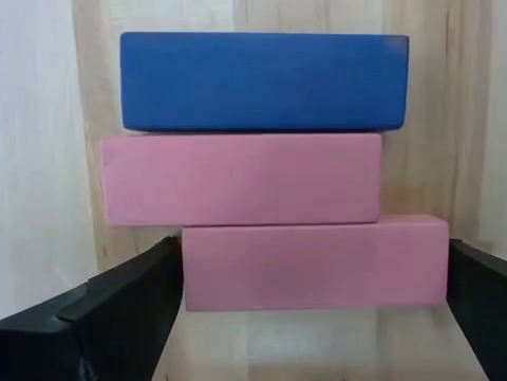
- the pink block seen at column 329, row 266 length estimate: 3 inches
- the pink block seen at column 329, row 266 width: 1 inch
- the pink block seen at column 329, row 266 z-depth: 4 inches
